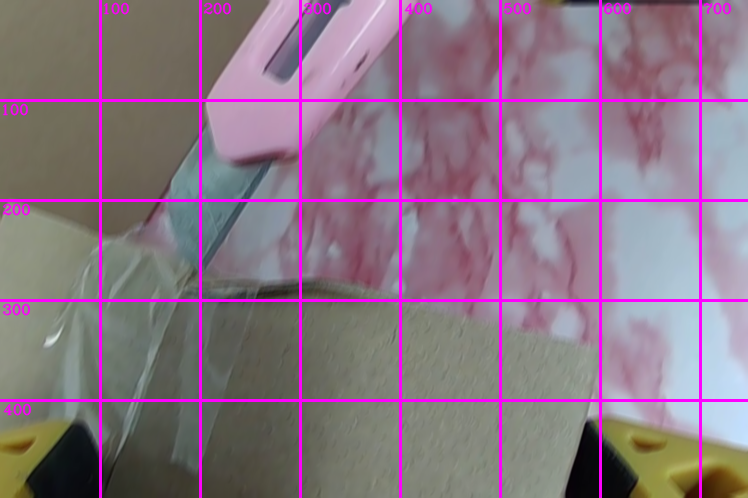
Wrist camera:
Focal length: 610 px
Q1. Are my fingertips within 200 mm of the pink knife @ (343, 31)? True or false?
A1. True

